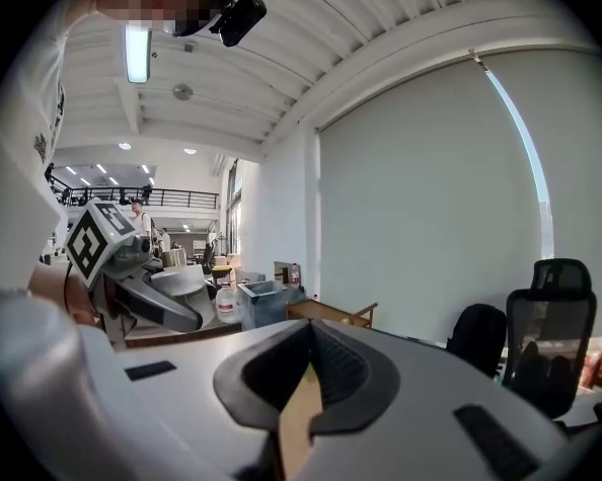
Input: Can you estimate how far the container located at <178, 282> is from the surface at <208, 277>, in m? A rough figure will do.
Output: 4.36 m
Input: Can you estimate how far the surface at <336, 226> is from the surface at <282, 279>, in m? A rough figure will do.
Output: 0.87 m
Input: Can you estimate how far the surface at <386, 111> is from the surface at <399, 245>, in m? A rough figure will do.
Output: 1.21 m
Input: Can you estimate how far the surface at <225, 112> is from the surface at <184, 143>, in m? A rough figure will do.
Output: 0.78 m
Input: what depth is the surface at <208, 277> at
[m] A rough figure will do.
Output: 3.70 m
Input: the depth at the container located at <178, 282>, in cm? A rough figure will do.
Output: 14 cm
